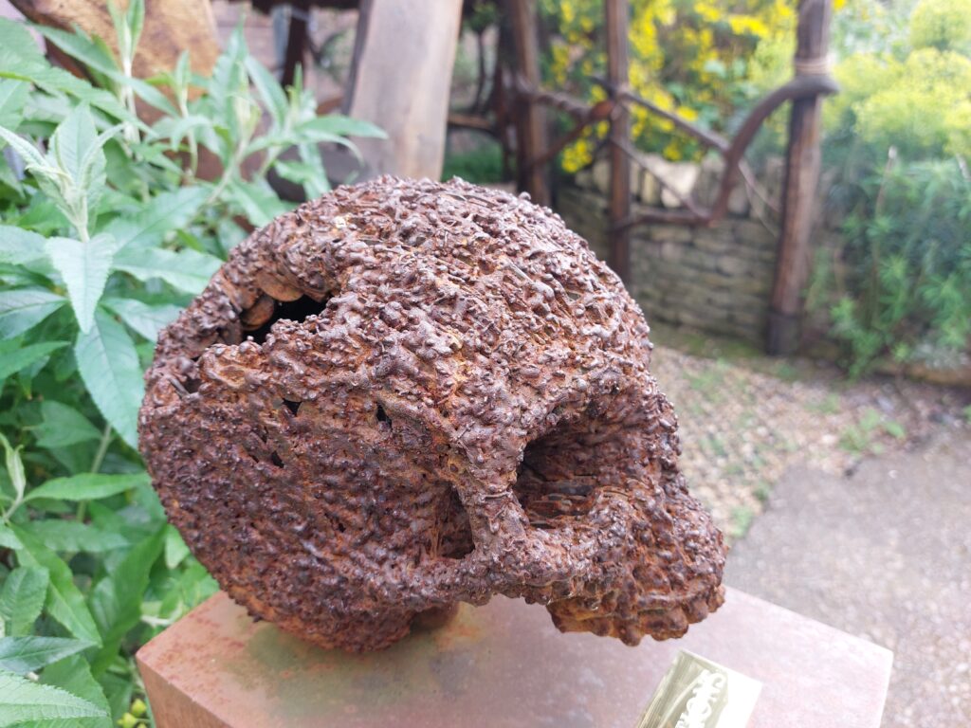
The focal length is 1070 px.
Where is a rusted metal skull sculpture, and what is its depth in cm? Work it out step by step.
Location: (426, 425)
Edge pixels: (158, 341), (717, 531)
Apparent size = √((717 - 158)² + (531 - 341)²) = 590 px
Physical size ≈ 28.7 cm
Distance = focal length · physical size / apparent size = 1070 · 28.7 / 590 = 52.0 cm
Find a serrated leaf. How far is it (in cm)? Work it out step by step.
Location: (112, 373)
Edge pixels: (95, 312), (132, 446)
Apparent size = √((132 - 95)² + (446 - 312)²) = 139 px
Physical size ≈ 8.2 cm
Distance = focal length · physical size / apparent size = 1070 · 8.2 / 139 = 63.1 cm
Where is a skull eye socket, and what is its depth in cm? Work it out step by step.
Location: (558, 476)
Edge pixels: (540, 527), (577, 419)
Apparent size = √((577 - 540)² + (527 - 419)²) = 114 px
Physical size ≈ 5.8 cm
Distance = focal length · physical size / apparent size = 1070 · 5.8 / 114 = 54.4 cm
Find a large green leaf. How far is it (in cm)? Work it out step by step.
Location: (122, 598)
Edge pixels: (93, 672), (159, 530)
Apparent size = √((159 - 93)² + (672 - 530)²) = 157 px
Physical size ≈ 9.7 cm
Distance = focal length · physical size / apparent size = 1070 · 9.7 / 157 = 66.1 cm
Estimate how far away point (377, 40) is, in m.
0.942
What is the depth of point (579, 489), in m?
0.546
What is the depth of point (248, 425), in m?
0.518
